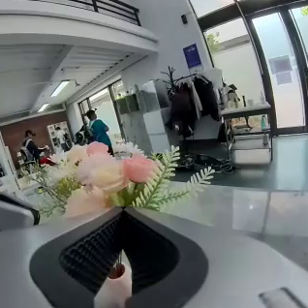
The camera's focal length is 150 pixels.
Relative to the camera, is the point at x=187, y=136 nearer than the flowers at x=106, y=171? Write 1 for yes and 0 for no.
0
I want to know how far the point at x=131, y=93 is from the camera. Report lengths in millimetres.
3274 mm
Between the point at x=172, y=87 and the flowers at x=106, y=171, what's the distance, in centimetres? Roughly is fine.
266 cm
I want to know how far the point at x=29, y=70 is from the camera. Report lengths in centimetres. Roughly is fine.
207 cm
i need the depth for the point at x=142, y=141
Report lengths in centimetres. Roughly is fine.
355 cm
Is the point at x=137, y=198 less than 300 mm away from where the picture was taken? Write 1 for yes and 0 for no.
1
